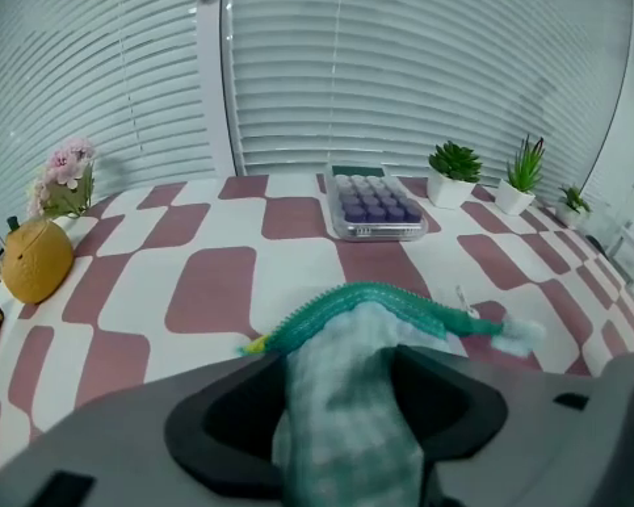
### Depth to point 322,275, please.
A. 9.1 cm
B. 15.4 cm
B

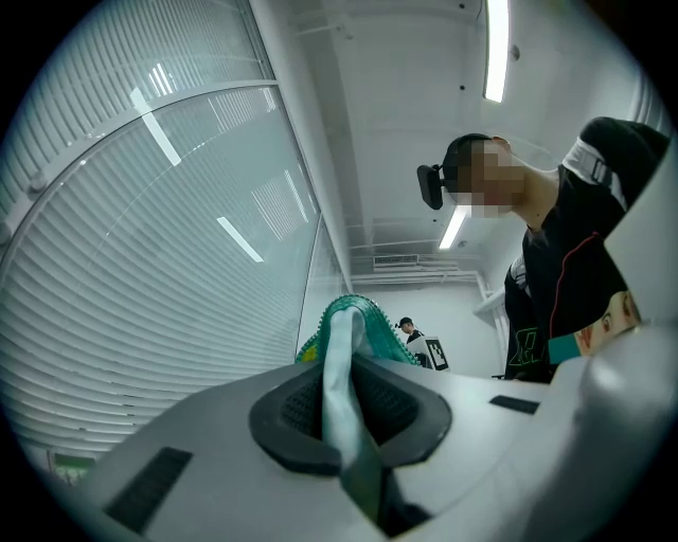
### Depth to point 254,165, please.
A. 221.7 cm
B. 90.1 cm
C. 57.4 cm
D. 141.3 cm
C

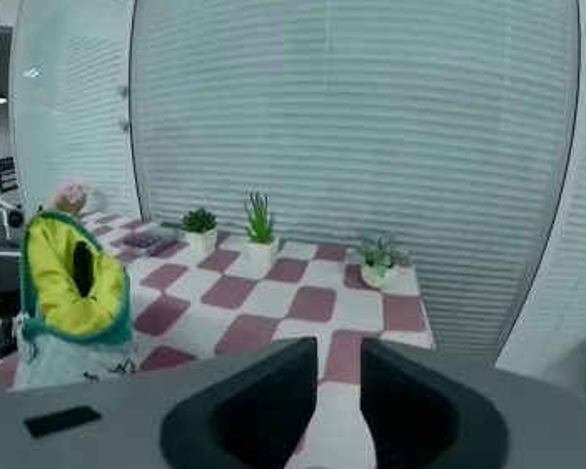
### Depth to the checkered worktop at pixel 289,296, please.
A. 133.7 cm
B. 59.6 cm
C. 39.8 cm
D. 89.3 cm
C

